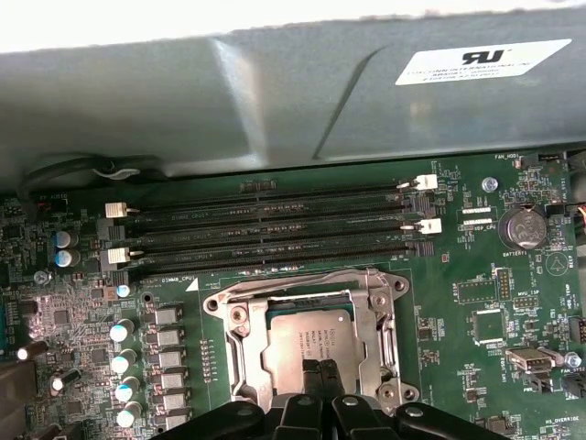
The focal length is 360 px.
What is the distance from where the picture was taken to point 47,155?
0.429 ft

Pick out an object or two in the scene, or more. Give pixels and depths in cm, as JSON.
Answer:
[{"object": "socket", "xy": [307, 346], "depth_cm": 17.4}, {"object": "cover", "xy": [375, 344], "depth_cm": 17.6}]

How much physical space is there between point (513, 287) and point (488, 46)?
0.16 meters

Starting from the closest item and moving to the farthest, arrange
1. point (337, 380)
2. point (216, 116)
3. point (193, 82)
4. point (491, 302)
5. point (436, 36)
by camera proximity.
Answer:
point (436, 36)
point (193, 82)
point (216, 116)
point (337, 380)
point (491, 302)

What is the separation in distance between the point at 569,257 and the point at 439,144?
0.10m

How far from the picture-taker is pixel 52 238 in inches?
6.98

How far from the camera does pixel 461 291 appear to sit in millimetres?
185

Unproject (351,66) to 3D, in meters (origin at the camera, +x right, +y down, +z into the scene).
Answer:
(0.012, -0.031, 0.072)

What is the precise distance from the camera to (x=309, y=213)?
18.0cm

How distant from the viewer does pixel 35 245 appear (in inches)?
6.97

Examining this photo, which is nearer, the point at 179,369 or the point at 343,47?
the point at 343,47

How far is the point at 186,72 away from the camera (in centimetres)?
7.7

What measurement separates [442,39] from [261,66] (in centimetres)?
3.3

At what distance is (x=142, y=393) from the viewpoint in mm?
178

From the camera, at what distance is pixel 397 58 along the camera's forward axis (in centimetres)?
7.0

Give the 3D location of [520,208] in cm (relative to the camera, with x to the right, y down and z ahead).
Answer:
(11.5, -0.8, 18.0)

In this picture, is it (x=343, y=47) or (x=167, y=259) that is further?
(x=167, y=259)

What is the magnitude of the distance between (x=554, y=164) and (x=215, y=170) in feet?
0.58
